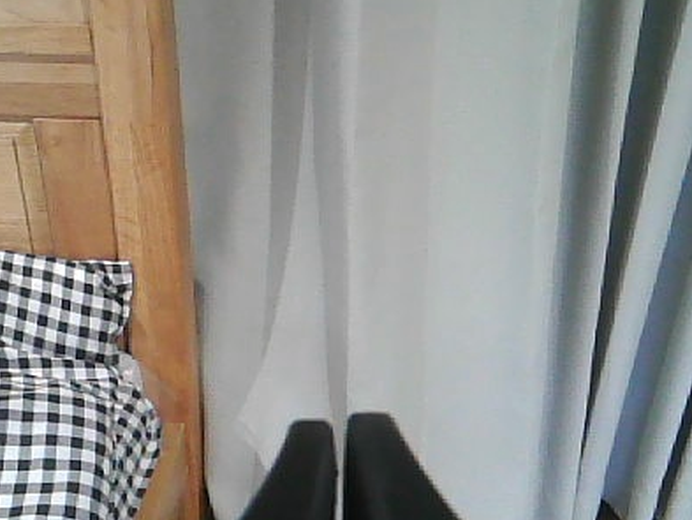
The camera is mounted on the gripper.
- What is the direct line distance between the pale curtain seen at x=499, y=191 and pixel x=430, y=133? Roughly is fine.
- 10 cm.
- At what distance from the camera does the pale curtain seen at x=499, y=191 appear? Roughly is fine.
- 95 cm.
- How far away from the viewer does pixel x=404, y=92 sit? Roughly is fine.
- 90 cm.
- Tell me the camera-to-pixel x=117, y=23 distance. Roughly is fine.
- 78 cm.
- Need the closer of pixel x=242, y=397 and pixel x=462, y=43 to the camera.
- Pixel x=462, y=43.
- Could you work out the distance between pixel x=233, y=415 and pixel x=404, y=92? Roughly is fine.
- 44 cm.
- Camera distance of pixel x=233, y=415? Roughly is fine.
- 105 cm.
